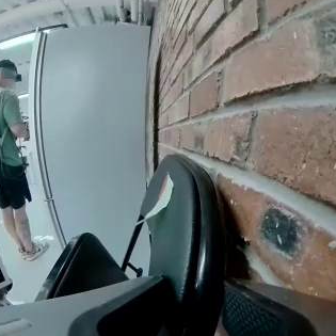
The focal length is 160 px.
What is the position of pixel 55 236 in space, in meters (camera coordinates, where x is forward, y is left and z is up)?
(0.773, 0.636, -0.349)

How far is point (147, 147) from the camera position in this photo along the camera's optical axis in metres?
0.826

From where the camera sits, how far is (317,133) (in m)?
0.061

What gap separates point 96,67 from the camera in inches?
26.46

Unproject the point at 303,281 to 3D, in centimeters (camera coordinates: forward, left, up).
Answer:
(5.6, -7.4, -6.0)

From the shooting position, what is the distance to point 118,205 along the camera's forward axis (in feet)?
2.662

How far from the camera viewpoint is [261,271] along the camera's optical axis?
0.297ft

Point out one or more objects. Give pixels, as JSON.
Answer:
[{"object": "backrest", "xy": [189, 240]}]

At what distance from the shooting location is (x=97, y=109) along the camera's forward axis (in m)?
0.710

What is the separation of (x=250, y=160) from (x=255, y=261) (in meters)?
0.081

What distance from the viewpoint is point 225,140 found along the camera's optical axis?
0.158 metres

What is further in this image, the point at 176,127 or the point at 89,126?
the point at 89,126

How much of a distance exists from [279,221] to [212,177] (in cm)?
10.7

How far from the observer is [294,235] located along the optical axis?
6.9 centimetres

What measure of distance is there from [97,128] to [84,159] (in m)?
0.153

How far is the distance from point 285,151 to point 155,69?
0.826 metres

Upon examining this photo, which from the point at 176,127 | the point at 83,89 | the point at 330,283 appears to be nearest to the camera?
the point at 330,283

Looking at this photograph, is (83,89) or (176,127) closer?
(176,127)
